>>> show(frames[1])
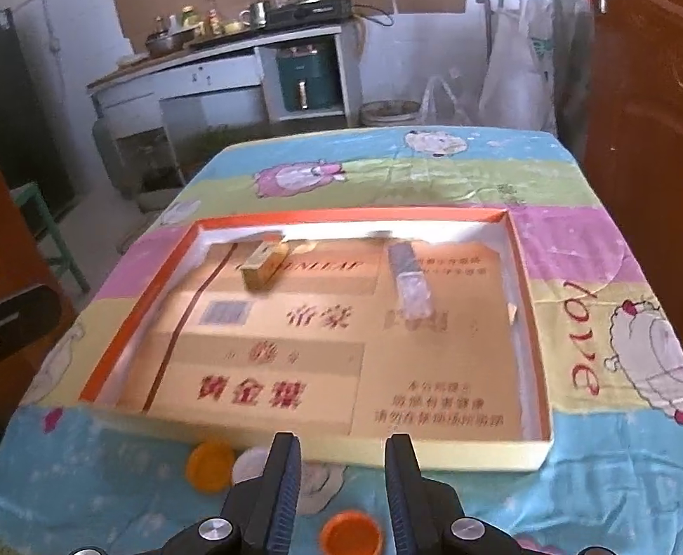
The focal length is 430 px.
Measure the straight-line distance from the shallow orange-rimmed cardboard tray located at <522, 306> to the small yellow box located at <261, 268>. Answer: approx. 20.7 cm
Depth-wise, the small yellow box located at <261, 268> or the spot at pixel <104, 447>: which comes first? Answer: the spot at pixel <104, 447>
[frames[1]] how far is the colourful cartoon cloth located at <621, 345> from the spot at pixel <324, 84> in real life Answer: approx. 168.8 cm
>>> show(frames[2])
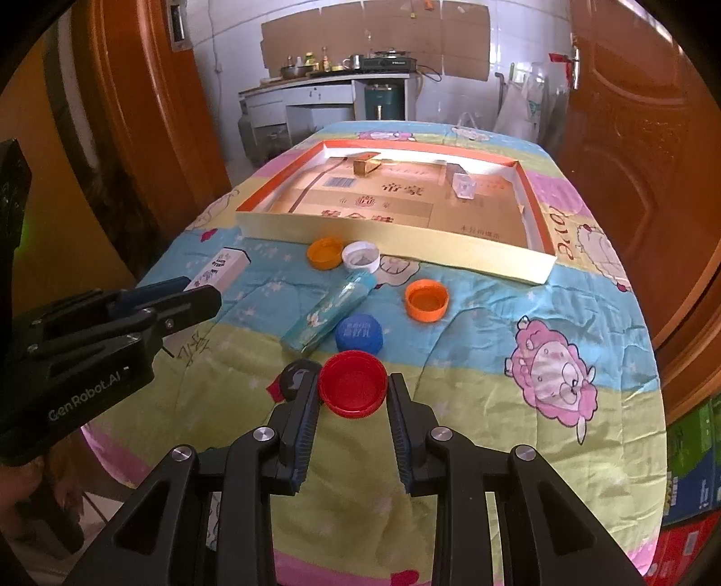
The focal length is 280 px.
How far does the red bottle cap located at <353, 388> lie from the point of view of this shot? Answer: approx. 11.6 cm
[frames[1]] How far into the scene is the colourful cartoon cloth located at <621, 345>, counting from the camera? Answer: approx. 26.6 cm
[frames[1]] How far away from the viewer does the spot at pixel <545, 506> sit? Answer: approx. 18.8 cm
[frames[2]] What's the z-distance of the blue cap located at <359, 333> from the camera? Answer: approx. 17.1 cm
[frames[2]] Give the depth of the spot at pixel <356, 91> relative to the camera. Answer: approx. 133.2 cm
